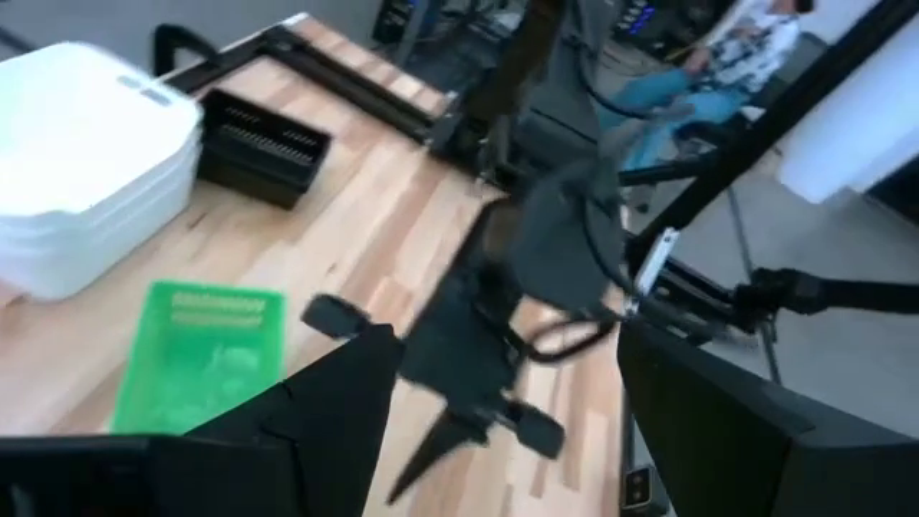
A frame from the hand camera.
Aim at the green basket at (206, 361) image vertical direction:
Down.
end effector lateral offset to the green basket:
Left: 25.2 cm.
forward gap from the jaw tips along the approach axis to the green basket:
27.7 cm.
